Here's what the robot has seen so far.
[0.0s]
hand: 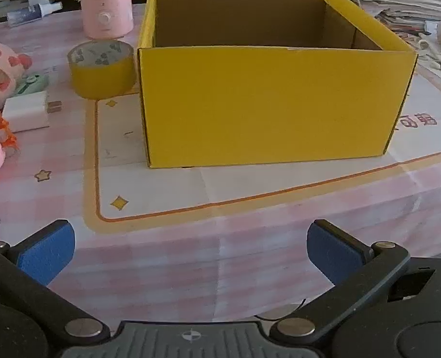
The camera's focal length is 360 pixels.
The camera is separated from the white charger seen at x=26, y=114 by 13 in.
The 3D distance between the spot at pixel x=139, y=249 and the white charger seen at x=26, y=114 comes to 8 in.
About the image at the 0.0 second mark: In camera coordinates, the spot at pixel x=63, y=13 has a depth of 25 in.
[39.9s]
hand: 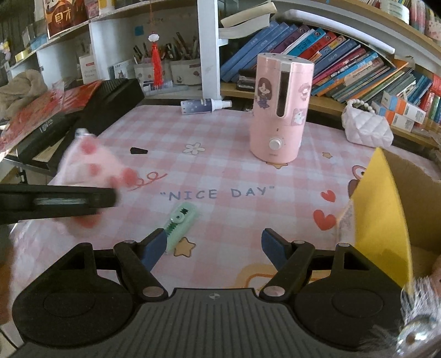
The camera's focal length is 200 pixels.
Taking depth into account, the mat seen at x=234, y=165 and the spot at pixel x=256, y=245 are 5 in apart.
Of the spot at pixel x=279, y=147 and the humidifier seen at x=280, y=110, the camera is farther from the spot at pixel x=279, y=147.
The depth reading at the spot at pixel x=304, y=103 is 10 in.
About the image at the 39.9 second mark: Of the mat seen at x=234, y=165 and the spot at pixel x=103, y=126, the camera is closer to the mat seen at x=234, y=165.
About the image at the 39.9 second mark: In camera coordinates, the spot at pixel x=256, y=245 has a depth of 8 in.
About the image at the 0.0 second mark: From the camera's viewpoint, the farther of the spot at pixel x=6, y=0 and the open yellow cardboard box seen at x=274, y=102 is the spot at pixel x=6, y=0.
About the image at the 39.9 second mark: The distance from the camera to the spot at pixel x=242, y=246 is 8 in.
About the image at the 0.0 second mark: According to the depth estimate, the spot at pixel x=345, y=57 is 10 in from the camera.
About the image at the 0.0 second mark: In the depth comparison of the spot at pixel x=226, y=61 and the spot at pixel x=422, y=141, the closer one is the spot at pixel x=226, y=61.
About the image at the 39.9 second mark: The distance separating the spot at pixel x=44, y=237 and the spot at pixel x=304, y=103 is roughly 16 in.
